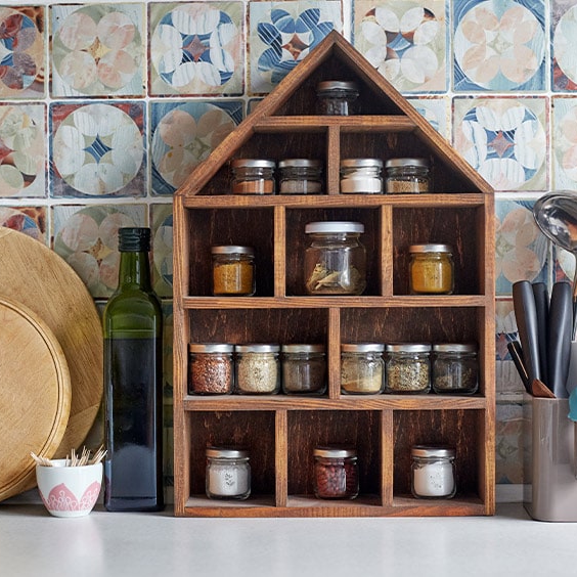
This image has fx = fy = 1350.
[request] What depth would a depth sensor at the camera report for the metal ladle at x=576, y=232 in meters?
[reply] 1.31 metres
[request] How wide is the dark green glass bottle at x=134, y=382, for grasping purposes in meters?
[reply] 0.06 metres
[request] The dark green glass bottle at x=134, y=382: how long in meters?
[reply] 0.27 metres
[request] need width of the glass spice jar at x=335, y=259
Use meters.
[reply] 0.06 metres
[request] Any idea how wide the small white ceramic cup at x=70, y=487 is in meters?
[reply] 0.06 metres
